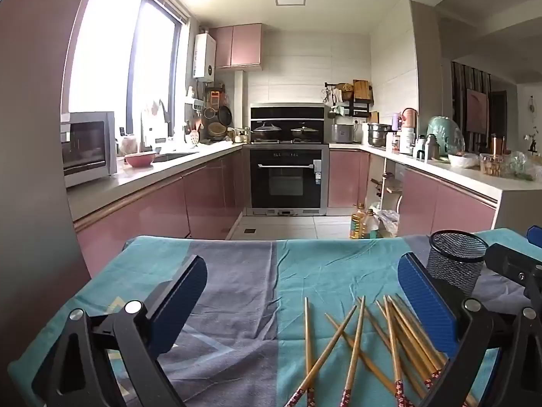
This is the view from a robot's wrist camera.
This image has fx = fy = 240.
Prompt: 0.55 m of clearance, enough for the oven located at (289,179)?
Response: no

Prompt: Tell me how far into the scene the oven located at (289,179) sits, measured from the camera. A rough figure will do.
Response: 2.5 m

